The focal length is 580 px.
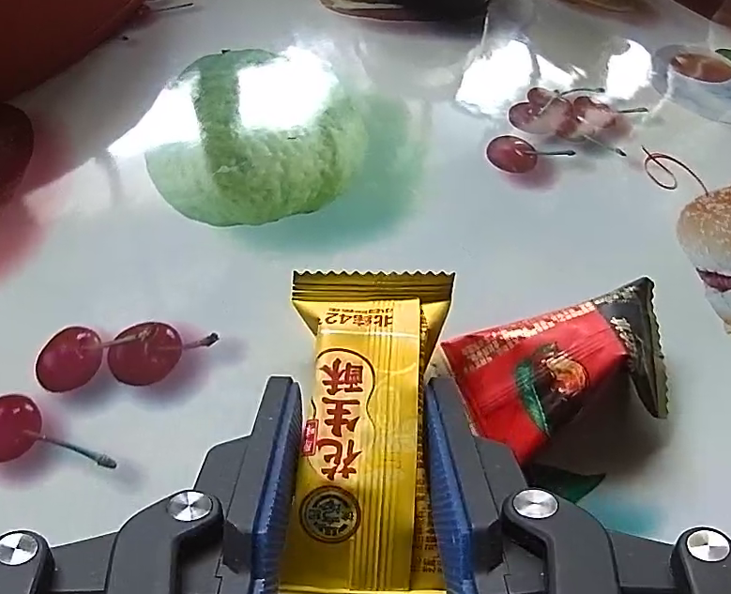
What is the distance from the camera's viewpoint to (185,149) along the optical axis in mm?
177

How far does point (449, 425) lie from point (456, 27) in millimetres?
197

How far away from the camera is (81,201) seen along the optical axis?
0.531 ft

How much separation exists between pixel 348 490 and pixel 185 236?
90 mm

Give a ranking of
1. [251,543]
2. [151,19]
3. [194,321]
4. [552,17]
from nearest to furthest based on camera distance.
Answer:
1. [251,543]
2. [194,321]
3. [151,19]
4. [552,17]

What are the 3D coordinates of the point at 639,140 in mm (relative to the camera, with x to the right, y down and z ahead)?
(108, -60, 203)

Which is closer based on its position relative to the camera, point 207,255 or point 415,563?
point 415,563

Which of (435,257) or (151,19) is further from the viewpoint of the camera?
(151,19)

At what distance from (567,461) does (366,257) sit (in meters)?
0.076

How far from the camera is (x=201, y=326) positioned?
144mm

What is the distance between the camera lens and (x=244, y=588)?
6.9cm

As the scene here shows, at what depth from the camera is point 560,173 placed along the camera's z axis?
7.35 inches

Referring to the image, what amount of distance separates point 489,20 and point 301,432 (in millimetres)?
214

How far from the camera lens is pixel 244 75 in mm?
202

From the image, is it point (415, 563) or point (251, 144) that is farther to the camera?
point (251, 144)

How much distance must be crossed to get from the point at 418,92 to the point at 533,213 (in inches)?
2.63

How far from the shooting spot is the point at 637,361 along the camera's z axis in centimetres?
12.6

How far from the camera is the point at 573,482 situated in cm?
12.8

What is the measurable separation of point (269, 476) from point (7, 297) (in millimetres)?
104

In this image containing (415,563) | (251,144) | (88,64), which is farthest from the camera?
(88,64)

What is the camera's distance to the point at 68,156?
172 millimetres

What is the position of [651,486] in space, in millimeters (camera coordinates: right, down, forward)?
(72, 49, 128)

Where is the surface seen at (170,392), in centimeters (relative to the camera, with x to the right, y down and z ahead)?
(-4.7, 2.4, 13.3)
